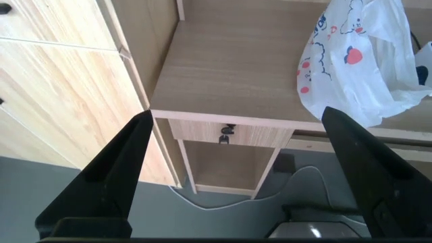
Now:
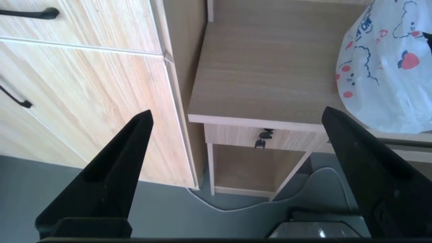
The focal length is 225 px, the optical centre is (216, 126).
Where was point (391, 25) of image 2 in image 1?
[340, 21]
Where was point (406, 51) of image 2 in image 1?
[350, 47]
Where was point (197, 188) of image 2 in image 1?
[179, 186]
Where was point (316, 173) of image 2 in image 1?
[299, 171]
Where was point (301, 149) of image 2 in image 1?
[267, 145]
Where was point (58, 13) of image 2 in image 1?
[10, 8]
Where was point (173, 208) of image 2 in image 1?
[155, 206]
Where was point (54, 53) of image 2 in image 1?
[14, 49]
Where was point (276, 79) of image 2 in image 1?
[239, 76]
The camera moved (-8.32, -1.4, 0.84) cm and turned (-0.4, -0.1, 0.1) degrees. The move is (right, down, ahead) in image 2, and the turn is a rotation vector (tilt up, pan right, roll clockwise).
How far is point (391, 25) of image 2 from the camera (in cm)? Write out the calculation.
In image 1: (340, 21)
Lens distortion: small
Without the rotation = (340, 21) rotated by (0.4, 0.1, -0.1) degrees = (341, 19)
Shift in x = 341 - 391 = -50 px
Pixels from centre = 341 - 216 = 125 px
Depth = (focal length * move right - pixels from centre * move ahead) / shift = (225 * (-8.32) - 125 * 0.84) / (-50) = (-1872 - 105) / (-50) = -1977 / (-50) = 39.5 cm
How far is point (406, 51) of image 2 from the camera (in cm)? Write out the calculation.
In image 1: (350, 47)
Lens distortion: small
Without the rotation = (350, 47) rotated by (0.4, 0.1, -0.1) degrees = (351, 45)
Shift in x = 351 - 406 = -55 px
Pixels from centre = 351 - 216 = 135 px
Depth = (focal length * move right - pixels from centre * move ahead) / shift = (225 * (-8.32) - 135 * 0.84) / (-55) = (-1872 - 113.4) / (-55) = -1985.4 / (-55) = 36.1 cm
